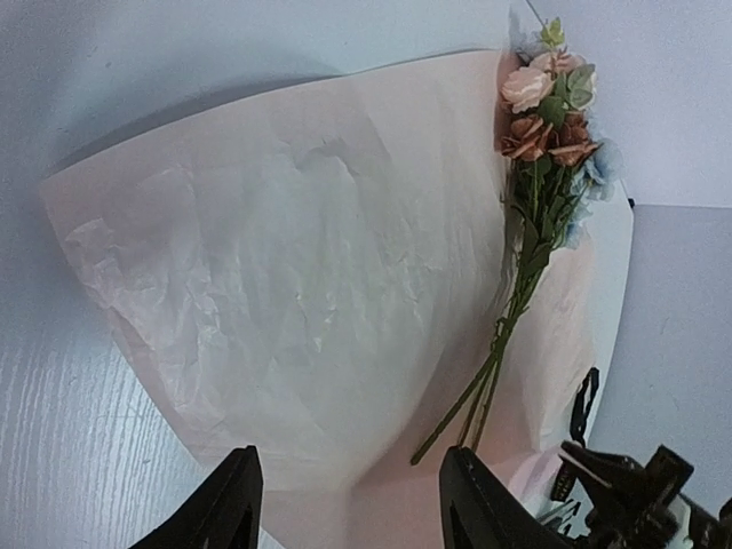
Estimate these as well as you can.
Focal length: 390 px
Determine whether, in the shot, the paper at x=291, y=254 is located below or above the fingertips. The paper at x=291, y=254 appears above the fingertips in the shot.
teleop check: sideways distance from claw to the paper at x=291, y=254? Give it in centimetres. Best guess: 3.7 centimetres left.
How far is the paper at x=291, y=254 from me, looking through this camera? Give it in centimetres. Approximately 21.4 centimetres.
